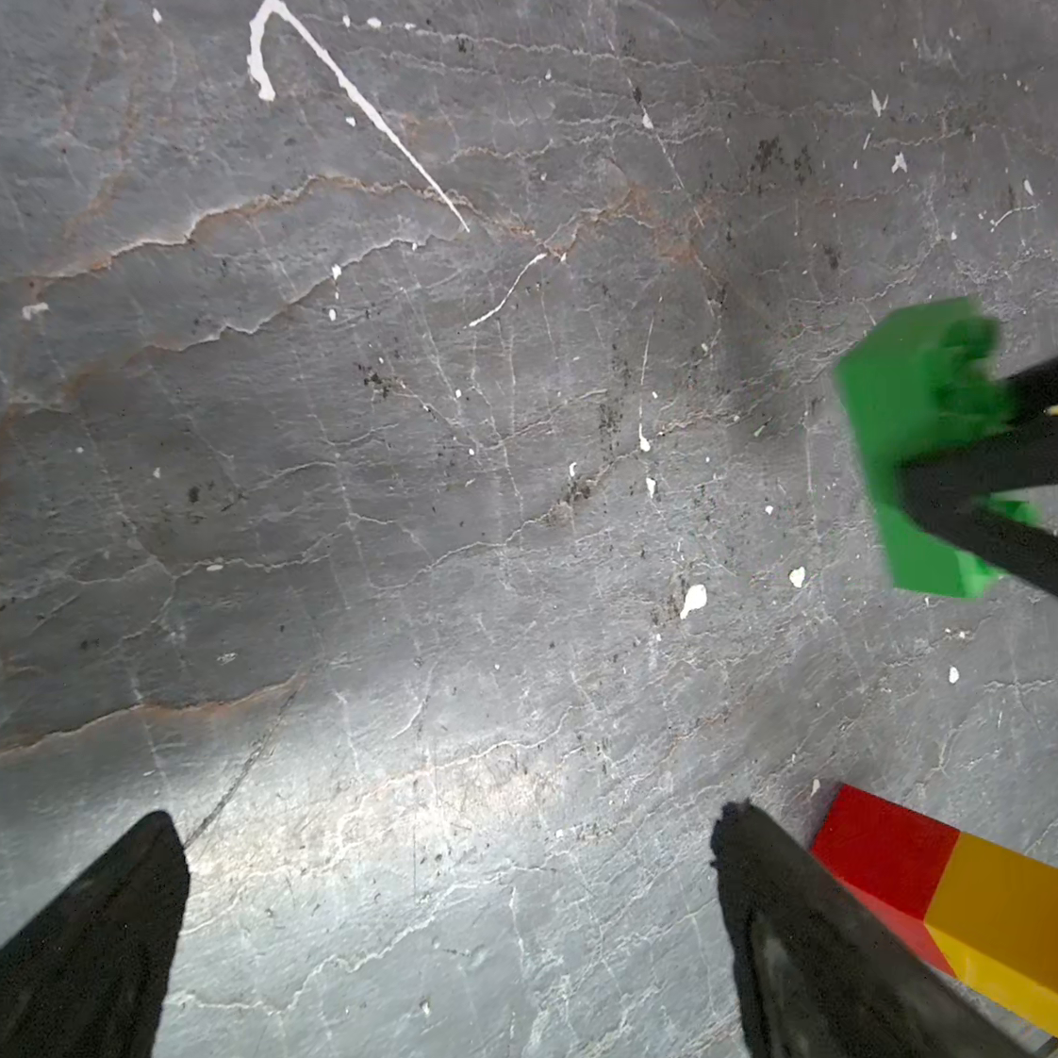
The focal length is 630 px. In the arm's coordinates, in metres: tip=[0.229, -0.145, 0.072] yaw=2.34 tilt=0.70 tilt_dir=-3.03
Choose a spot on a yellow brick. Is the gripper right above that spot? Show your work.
Yellow brick: at (1012, 909)
Going straight down, the gripper lands at: (336, 742)
Error right in the picture ≈ 0.183 m
Error up in the picture ≈ -0.056 m
Picture right, in the arm's axes = (cos(yaw), sin(yaw)) = (cos(2.34), sin(2.34)) = (-0.696, 0.718)
Picture up, in the arm's axes = (-sin(yaw), cos(yaw)) = (-0.718, -0.696)
Move = error right · picture right + error up · picture up = 0.183 · (-0.696, 0.718) + (-0.056) · (-0.718, -0.696) = (-0.087, 0.170) m
New position = tip + move = (0.229, -0.145) + (-0.087, 0.170) = (0.142, 0.025) m
Distance to move = √((-0.087)² + 0.170²) = 0.191 m
Lined up (within 0.02 m)? 0.191 ≥ 0.02, so no
